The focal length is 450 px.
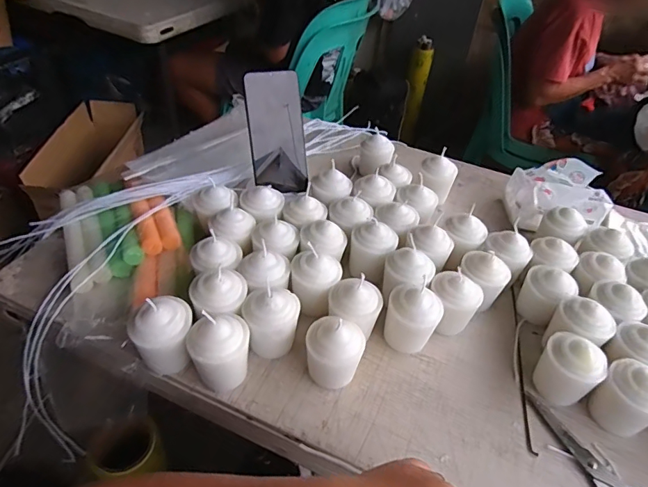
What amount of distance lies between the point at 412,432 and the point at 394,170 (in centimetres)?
37.4

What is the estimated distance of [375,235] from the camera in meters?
0.54

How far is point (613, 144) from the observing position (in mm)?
1378

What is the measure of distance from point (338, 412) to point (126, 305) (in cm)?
26.4

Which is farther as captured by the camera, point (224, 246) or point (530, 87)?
point (530, 87)

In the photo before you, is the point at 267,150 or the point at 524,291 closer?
the point at 524,291

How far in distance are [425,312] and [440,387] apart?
82 millimetres

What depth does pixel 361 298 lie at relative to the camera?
46.6 centimetres

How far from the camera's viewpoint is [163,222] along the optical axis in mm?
566

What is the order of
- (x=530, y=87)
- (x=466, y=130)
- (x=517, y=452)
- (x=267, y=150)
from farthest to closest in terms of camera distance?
(x=466, y=130), (x=530, y=87), (x=267, y=150), (x=517, y=452)

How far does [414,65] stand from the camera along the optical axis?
211.6 cm

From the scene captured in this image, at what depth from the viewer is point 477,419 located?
44.6 cm

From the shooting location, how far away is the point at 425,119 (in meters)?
2.28

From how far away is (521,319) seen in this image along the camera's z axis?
55.5cm

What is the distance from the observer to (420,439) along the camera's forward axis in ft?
1.39

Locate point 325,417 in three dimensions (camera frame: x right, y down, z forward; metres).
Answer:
(0.002, 0.169, 0.435)

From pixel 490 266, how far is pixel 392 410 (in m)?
0.20

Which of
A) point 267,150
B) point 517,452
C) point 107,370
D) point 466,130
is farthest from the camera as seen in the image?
point 466,130

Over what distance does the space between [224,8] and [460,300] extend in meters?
1.35

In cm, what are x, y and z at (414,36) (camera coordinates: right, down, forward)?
(43.2, -98.5, 212.9)

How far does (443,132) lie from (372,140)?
166.4cm

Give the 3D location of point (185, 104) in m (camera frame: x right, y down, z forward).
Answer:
(-0.503, -0.503, 1.621)

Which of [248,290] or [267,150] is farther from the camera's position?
[267,150]
